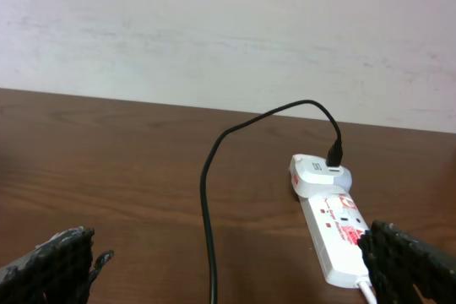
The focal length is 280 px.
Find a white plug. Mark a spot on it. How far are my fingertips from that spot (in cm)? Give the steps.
Where the fingertips would meet: at (220, 251), depth ~ 9.5 cm
White plug: at (320, 181), depth ~ 33.9 cm
Ahead = object depth - fingertip depth = 33.9 - 9.5 = 24.4 cm
Right of the fingertips ~ 12.3 cm
Down from the fingertips ~ 0.4 cm
Distance = sqrt(ahead**2 + right**2 + down**2) = sqrt(24.4**2 + 12.3**2 + 0.4**2) = 27.3 cm
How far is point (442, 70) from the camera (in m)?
0.564
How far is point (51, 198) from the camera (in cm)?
33.8
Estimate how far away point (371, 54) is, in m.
0.554
